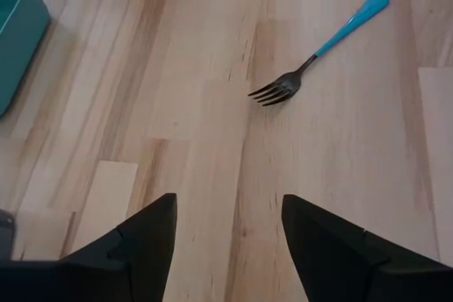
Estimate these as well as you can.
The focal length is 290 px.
If you swept your eyes up from the bottom edge of the picture, which of the light blue handle at [353, 25] or the fork at [283, 88] would you come to first?
the fork
Should I advise someone starting from the light blue handle at [353, 25] to search to the right in the image for the fork at [283, 88]?
no
If the camera were pointing due south, would the fork at [283, 88] be east or west of the light blue handle at [353, 25]?
east
